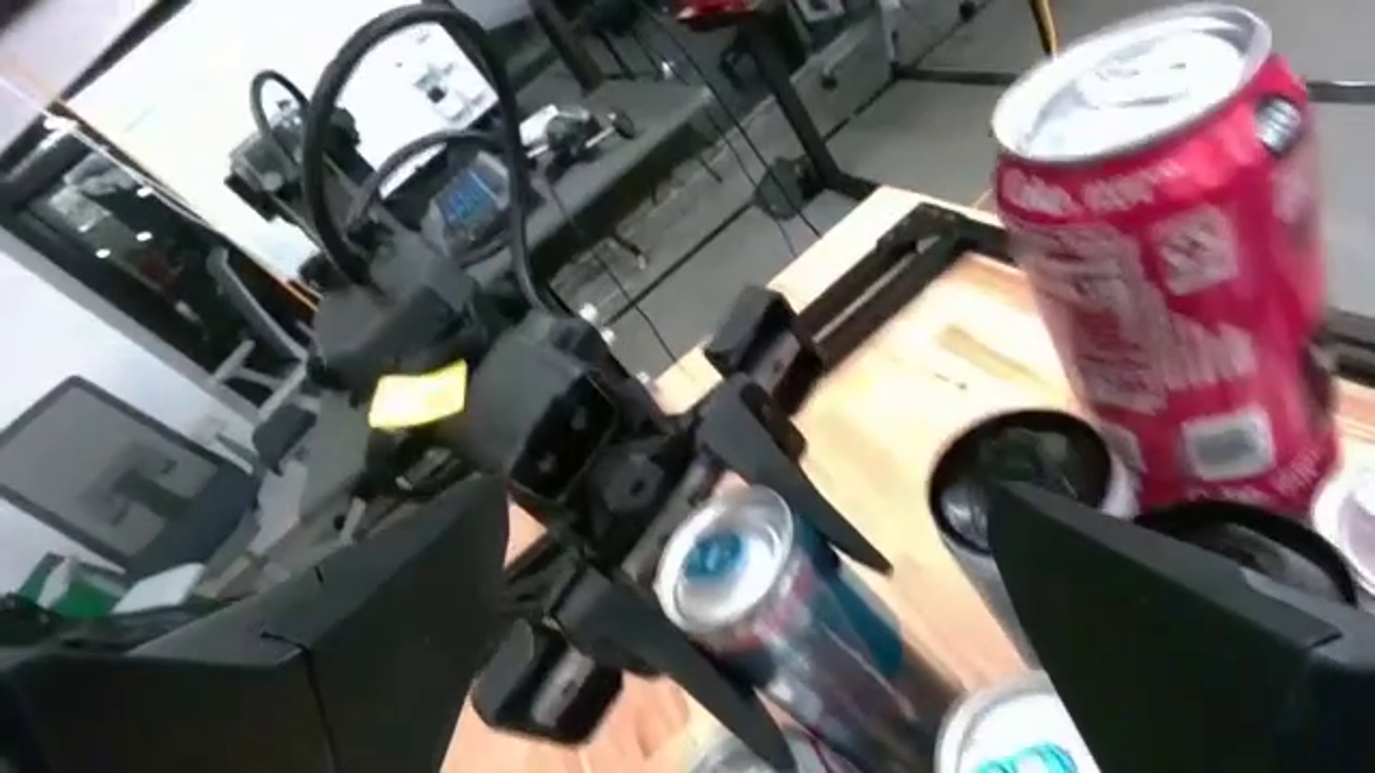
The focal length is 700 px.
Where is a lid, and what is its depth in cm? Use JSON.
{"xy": [727, 546], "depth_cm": 22.3}
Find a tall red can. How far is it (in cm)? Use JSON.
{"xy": [1152, 129], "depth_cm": 14.1}
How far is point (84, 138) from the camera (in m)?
2.58
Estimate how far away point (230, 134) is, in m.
2.61
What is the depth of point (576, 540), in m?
0.26
